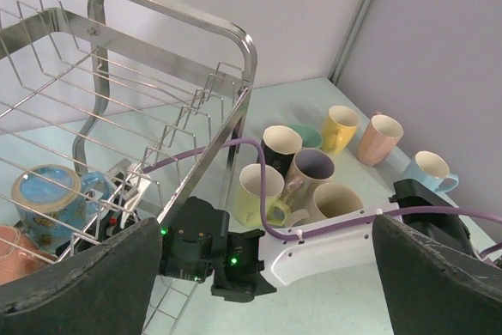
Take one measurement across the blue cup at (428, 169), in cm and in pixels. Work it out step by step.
True span: about 11.7 cm
Opposite edges: (410, 162), (457, 182)
Span in pixels = sqrt((457 - 410)^2 + (182 - 162)^2) = 51 px
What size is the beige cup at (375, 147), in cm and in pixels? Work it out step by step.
True span: about 12.8 cm
Opposite edges: (367, 165), (391, 117)
Span in pixels = sqrt((391 - 367)^2 + (165 - 117)^2) = 54 px
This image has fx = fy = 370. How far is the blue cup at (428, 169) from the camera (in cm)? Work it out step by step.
Distance from the camera = focal length * true span / span in pixels = 370 * 11.7 / 51 = 84.9 cm
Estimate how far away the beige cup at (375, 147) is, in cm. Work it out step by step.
Distance from the camera = focal length * true span / span in pixels = 370 * 12.8 / 54 = 87.7 cm
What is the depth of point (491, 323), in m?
0.07
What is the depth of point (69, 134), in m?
0.77
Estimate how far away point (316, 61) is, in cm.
110.9
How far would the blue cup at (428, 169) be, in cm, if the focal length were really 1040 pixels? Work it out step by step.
Distance from the camera = focal length * true span / span in pixels = 1040 * 11.7 / 51 = 238.6 cm
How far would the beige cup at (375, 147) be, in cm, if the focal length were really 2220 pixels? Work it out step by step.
Distance from the camera = focal length * true span / span in pixels = 2220 * 12.8 / 54 = 526.2 cm
